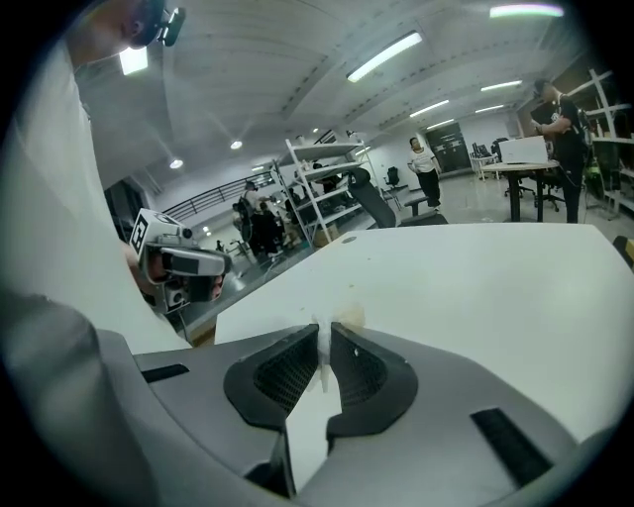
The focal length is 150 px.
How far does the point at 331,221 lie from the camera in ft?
7.994

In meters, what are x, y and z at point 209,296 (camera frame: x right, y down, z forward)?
(-0.190, 0.073, 0.210)

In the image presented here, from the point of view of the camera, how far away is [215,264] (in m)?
0.169

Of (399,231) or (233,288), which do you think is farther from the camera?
(233,288)

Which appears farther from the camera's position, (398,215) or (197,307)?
(398,215)

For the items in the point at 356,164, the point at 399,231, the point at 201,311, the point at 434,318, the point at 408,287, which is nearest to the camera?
the point at 434,318

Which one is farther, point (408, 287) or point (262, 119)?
point (262, 119)

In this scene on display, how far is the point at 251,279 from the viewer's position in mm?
2371

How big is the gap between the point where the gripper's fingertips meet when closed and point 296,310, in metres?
0.198

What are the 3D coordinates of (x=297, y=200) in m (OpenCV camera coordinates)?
(-0.464, -0.933, 2.583)

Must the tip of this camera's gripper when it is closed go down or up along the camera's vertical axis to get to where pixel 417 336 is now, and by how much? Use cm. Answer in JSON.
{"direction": "down", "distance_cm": 4.3}

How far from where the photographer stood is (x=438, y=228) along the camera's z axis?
0.345m

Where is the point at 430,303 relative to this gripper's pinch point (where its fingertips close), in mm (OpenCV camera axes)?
(152, 16, 67)

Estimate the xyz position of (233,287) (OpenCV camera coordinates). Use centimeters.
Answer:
(-158.7, 61.6, 237.2)

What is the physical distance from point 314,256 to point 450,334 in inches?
18.19

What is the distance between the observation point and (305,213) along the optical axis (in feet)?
9.036

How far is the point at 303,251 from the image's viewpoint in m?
2.789

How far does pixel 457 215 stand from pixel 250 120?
4148 millimetres

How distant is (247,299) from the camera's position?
1.404ft

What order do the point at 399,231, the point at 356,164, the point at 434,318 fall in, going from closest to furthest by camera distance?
1. the point at 434,318
2. the point at 399,231
3. the point at 356,164

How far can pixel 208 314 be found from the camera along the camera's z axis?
1818mm

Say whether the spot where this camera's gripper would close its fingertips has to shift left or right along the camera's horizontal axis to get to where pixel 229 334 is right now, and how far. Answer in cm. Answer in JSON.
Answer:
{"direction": "left", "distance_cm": 21.0}

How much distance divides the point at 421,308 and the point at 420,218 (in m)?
0.893

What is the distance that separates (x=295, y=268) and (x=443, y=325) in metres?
0.442

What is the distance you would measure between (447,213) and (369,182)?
2.113 m

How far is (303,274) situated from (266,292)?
122 mm

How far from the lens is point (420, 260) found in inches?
10.43
